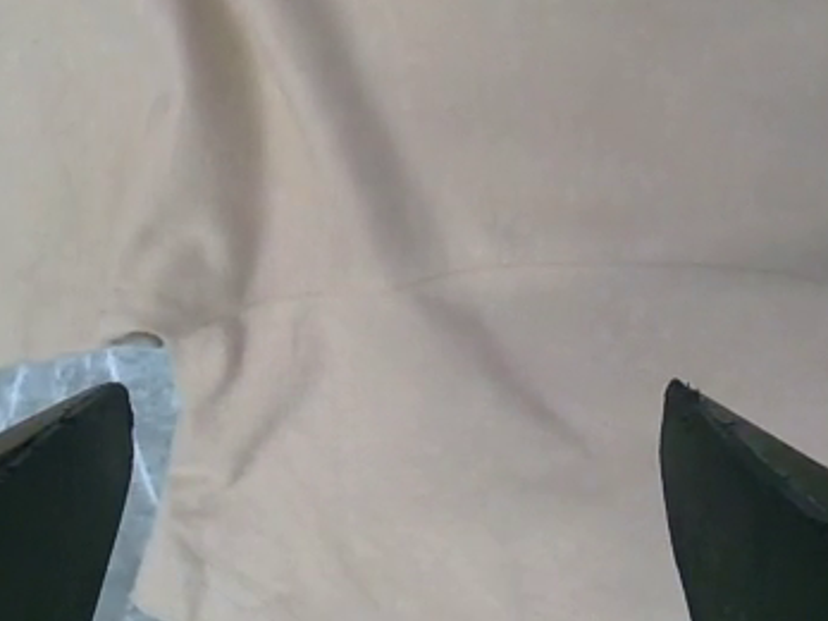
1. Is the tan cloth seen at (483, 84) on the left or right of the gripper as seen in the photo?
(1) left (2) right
2
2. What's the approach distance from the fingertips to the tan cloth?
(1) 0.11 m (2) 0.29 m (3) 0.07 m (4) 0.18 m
1
